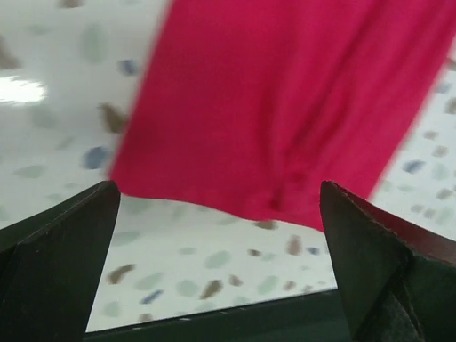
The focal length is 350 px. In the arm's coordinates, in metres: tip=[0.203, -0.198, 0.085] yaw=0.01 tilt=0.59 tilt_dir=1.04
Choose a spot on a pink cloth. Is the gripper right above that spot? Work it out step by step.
Pink cloth: pixel (311, 28)
Where the gripper would land: (183, 132)
Offset right in the image: about 0.082 m
Offset up in the image: about 0.061 m
Image right, in the arm's axes = (cos(yaw), sin(yaw)) = (cos(0.01), sin(0.01)) = (1.000, 0.010)
Image up, in the arm's axes = (-sin(yaw), cos(yaw)) = (-0.010, 1.000)
Move = offset right * image right + offset up * image up = 0.082 * (1.000, 0.010) + 0.061 * (-0.010, 1.000) = (0.081, 0.062) m
New position = tip + move = (0.203, -0.198) + (0.081, 0.062) = (0.284, -0.136) m
Distance to move = sqrt(0.081^2 + 0.062^2) = 0.102 m
Lined up (within 0.02 m)? 0.102 >= 0.02, so no
